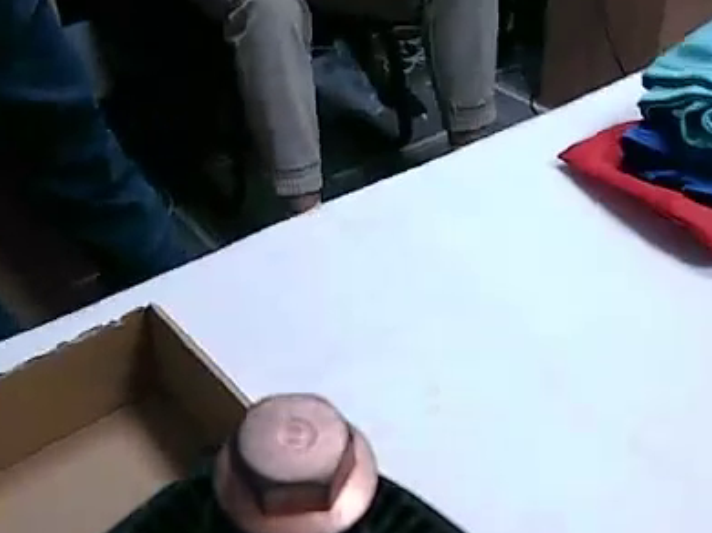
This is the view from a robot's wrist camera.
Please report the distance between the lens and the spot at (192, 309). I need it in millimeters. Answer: Close to 468 mm.
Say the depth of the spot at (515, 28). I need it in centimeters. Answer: The depth is 257 cm.
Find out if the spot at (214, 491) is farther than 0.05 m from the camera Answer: yes
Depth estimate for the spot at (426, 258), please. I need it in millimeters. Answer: About 493 mm.
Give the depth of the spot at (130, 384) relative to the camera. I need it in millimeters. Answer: 401 mm or so.
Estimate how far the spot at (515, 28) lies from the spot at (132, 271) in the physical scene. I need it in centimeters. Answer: I'd say 182 cm.
